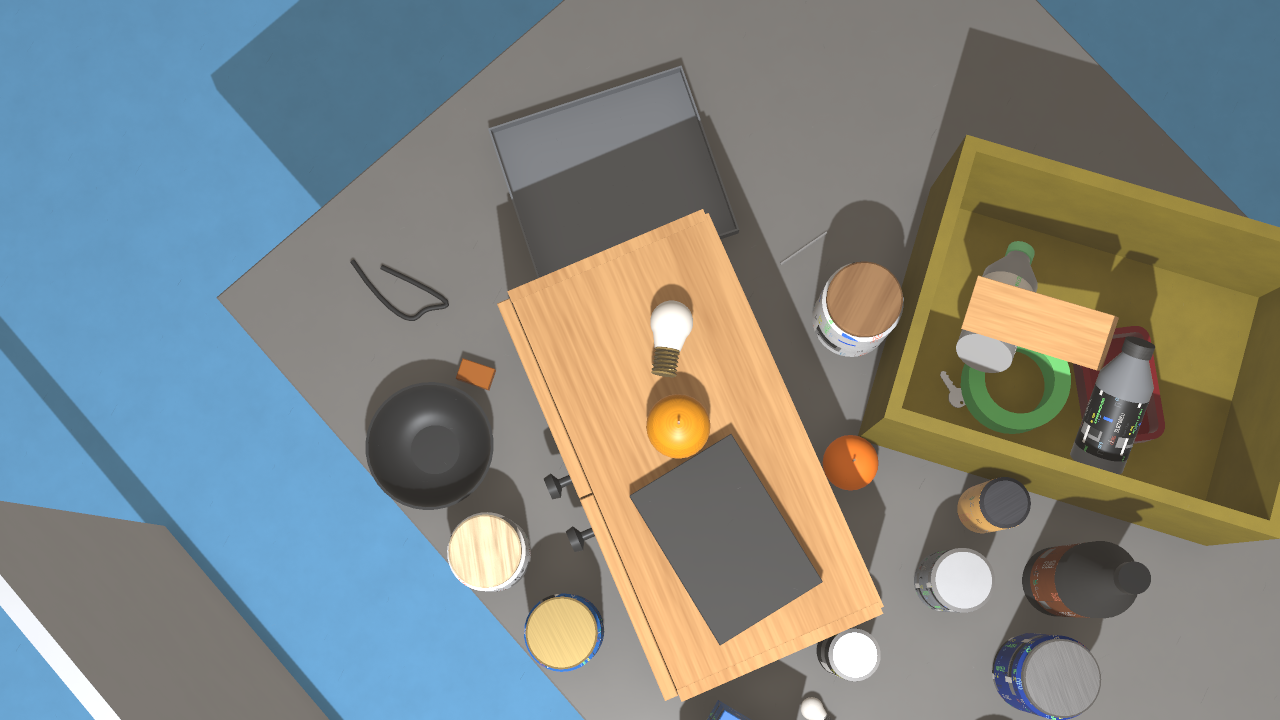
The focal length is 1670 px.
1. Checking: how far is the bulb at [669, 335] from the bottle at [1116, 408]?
About 45 cm
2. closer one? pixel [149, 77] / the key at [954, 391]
The key at [954, 391]
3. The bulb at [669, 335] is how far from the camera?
About 164 cm
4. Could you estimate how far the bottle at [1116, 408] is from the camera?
About 166 cm
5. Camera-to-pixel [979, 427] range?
About 186 cm
